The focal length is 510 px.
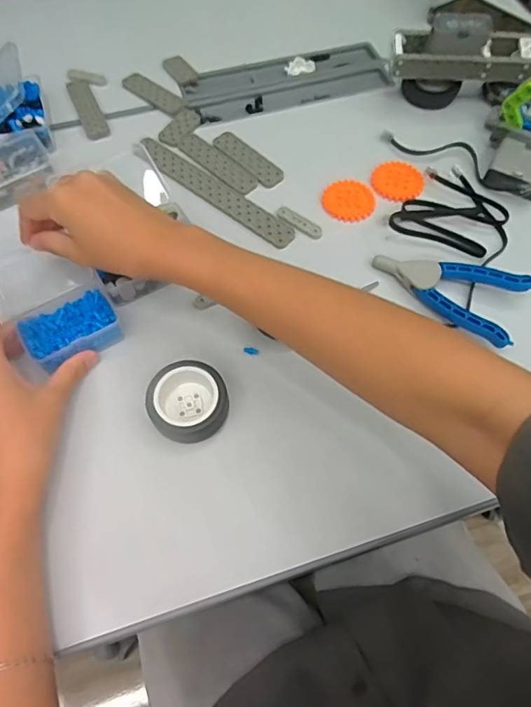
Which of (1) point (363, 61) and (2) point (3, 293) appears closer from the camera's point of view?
(2) point (3, 293)

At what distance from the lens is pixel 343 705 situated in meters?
0.392

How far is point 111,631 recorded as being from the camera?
0.328 metres

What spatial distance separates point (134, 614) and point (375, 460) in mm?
196

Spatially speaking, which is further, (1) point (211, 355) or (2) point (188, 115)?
(2) point (188, 115)

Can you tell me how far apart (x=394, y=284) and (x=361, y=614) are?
0.983ft

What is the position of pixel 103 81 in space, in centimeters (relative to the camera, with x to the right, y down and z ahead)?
(-18.5, -31.1, 58.0)

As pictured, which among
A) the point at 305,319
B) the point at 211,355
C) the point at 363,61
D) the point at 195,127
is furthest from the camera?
the point at 363,61

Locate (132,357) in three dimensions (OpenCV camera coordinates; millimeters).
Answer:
(-112, 3, 425)

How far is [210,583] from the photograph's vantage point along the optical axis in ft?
1.138

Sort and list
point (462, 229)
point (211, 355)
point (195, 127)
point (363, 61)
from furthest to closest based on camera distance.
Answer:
point (363, 61) > point (195, 127) > point (462, 229) > point (211, 355)

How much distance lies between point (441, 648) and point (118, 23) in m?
0.806

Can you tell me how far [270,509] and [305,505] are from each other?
2.6 centimetres

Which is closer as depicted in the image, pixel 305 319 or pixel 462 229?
pixel 305 319

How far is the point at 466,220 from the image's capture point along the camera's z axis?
48.3cm

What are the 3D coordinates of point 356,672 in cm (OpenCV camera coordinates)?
(7.5, 26.0, 41.4)

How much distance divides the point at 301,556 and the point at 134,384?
185 mm

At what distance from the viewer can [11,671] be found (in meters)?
0.282

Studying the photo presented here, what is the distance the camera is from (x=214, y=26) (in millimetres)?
715

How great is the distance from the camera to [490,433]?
26.6 centimetres

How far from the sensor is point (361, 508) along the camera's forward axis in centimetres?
36.7

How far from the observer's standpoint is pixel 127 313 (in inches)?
17.41

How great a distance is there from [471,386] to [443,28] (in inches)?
15.98
